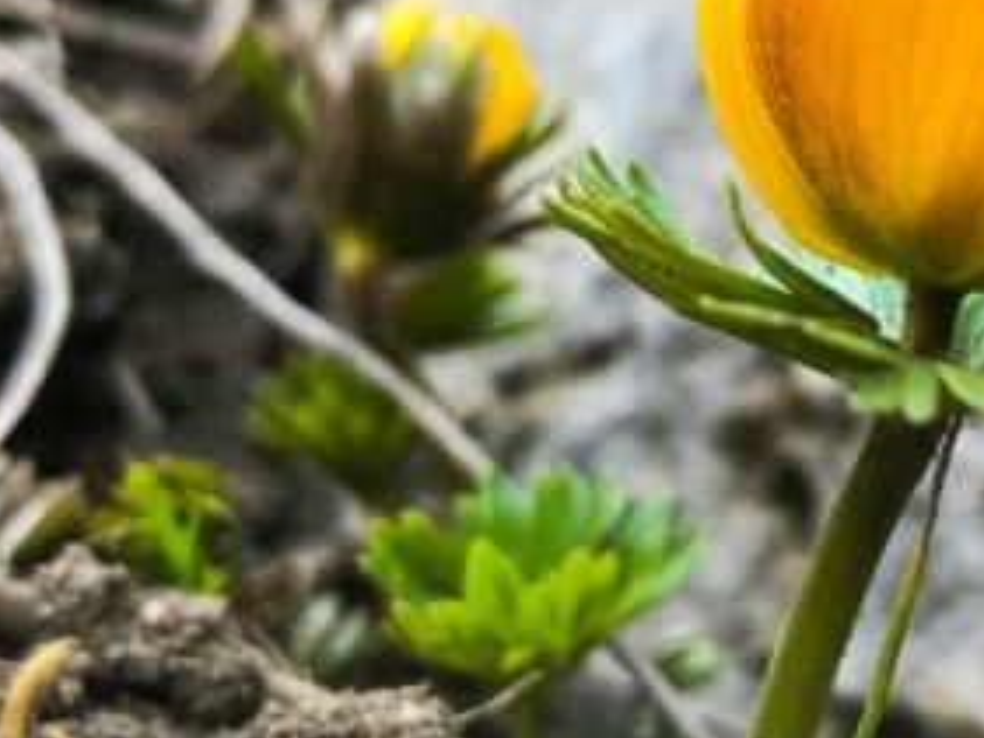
Q1. Estimate the distance between the camera and the green leaf at (527,571). Measure in centimetres. Digits only.
A1. 22.6

Q2. Estimate the distance between the camera and the yellow flower at (978,40). Measure in centimetres. Digits only.
A2. 18.5

Q3. So how long's the green leaf at (527,571)? Measure in centimetres. Digits only.
A3. 1.8

